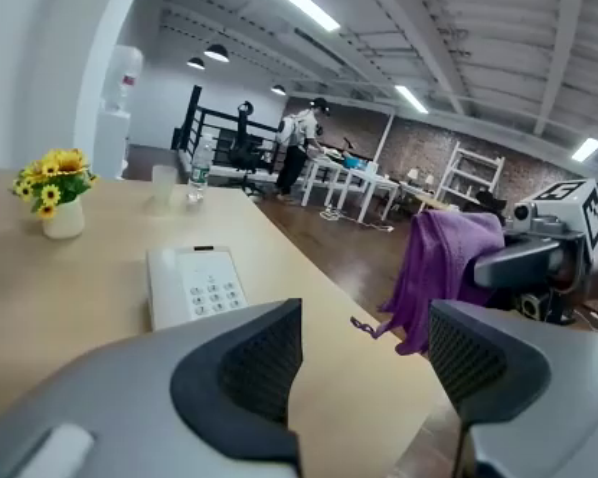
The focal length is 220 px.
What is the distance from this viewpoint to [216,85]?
4903 mm

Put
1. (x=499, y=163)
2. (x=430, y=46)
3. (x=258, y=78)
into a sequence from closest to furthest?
(x=430, y=46) < (x=499, y=163) < (x=258, y=78)

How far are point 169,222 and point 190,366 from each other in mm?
663

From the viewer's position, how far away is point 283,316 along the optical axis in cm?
8.5

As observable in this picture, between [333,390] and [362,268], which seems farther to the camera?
[362,268]

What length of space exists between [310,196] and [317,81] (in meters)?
3.332

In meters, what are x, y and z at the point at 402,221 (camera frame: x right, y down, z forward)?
(2.213, -0.347, 4.304)

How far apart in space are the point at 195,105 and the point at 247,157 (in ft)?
6.088

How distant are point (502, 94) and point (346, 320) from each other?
423.8 centimetres

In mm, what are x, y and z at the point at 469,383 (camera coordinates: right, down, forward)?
(51, 51, 52)

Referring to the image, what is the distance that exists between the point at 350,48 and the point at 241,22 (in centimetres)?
238.6

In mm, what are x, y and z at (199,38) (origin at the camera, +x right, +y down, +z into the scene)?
(-2765, -4557, 3917)

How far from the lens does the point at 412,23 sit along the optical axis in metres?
1.382

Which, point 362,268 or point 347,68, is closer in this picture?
point 362,268

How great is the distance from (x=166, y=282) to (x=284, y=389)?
0.344 meters

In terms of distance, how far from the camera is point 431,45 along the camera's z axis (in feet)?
5.428

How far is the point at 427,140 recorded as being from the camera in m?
4.020

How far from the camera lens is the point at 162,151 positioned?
403.2 centimetres

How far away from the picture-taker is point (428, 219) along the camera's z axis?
15.3 cm

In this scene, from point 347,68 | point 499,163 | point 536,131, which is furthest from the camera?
point 347,68

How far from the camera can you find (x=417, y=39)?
63.60 inches

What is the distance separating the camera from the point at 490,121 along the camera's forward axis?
9.516 ft

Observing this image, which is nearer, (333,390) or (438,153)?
(333,390)
